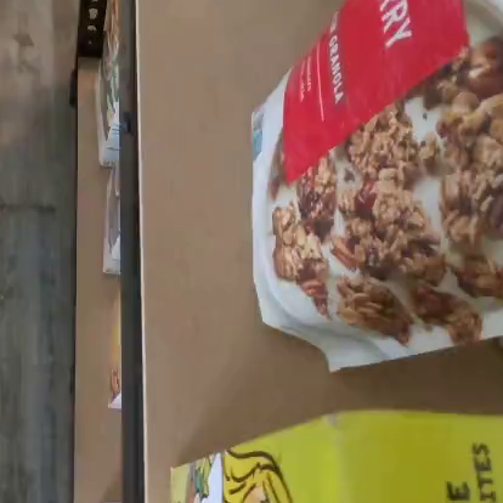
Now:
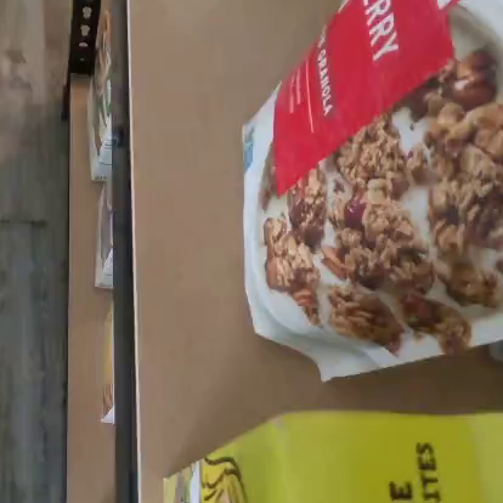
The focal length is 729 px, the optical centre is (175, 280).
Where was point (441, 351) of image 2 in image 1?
[452, 343]
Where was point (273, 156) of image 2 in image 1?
[283, 144]
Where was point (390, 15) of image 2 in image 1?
[403, 0]
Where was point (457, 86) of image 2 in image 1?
[471, 75]
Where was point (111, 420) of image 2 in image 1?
[118, 406]
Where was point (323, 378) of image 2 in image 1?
[331, 369]
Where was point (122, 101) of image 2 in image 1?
[129, 86]
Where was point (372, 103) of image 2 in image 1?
[384, 91]
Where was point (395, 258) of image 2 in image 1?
[406, 249]
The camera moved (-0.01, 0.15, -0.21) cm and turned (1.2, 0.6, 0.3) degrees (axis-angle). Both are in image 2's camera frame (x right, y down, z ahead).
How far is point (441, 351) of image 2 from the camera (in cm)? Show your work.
In image 1: (452, 343)
Lens distortion: small
With the camera's turn undone = (452, 343) rotated by (-1.2, -0.6, -0.3) degrees = (444, 357)
Parallax in y = 357 - 351 = 6 px, too small to triangulate
Depth ≈ 22.5 cm
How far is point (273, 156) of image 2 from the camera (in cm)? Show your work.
In image 1: (283, 144)
Lens distortion: small
With the camera's turn undone = (283, 144) rotated by (-1.2, -0.6, -0.3) degrees = (274, 159)
Parallax in y = 159 - 156 = 3 px, too small to triangulate
Depth ≈ 27.3 cm
